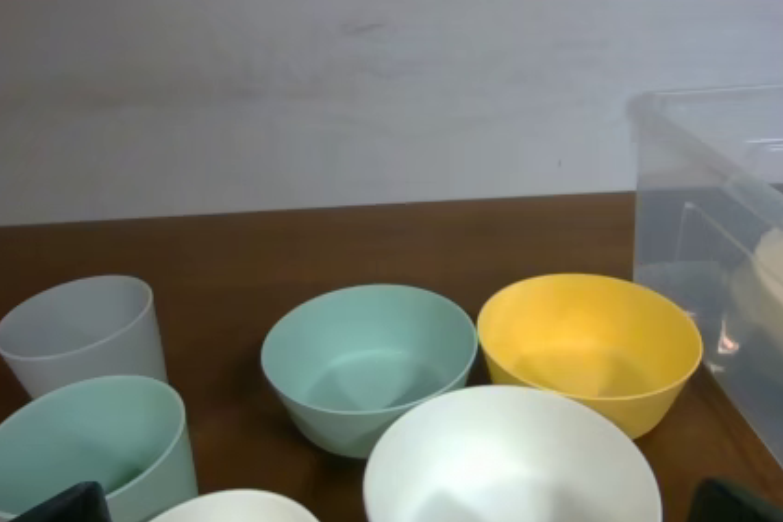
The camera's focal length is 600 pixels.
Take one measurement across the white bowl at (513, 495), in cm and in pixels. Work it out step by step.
True size ~ 11.3 cm
Edges: (367, 509), (659, 509)
Apparent size = 659 - 367 = 292 px
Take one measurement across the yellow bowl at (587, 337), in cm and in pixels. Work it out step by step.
True size ~ 11.6 cm
Edges: (488, 303), (684, 380)
Apparent size = sqrt((684 - 488)**2 + (380 - 303)**2) = 211 px
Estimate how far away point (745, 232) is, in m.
0.278
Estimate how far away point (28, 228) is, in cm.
63.0
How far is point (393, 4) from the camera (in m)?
0.524
